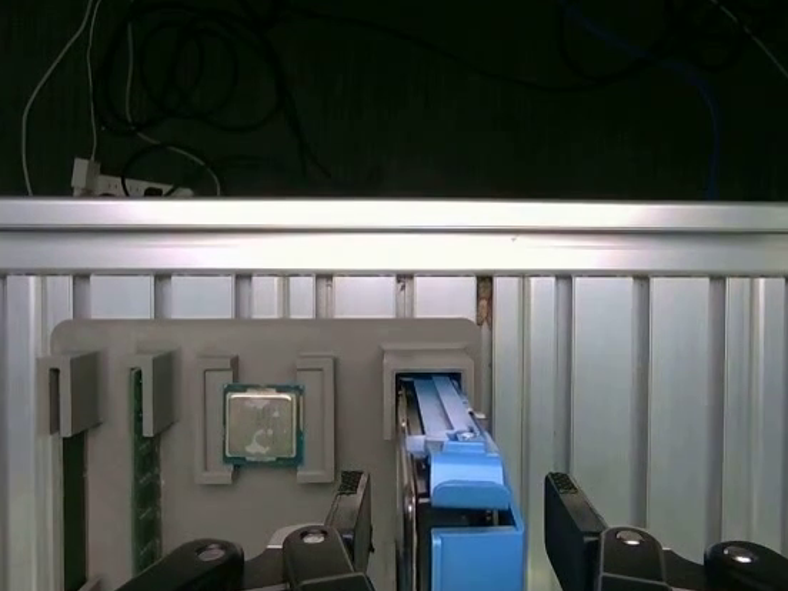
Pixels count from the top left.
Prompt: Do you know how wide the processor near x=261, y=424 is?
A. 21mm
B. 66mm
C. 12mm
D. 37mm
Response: D.

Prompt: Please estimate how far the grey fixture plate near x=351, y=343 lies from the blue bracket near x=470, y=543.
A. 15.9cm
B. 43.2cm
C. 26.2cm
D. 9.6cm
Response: A.

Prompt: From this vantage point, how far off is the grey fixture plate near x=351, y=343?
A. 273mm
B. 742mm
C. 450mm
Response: A.

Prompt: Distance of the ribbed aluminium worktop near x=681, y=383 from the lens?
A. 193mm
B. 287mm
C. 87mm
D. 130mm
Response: B.

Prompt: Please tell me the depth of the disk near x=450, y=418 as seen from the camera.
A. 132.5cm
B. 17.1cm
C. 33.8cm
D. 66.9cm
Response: B.

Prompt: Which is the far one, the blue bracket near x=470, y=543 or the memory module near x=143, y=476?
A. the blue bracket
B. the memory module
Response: B.

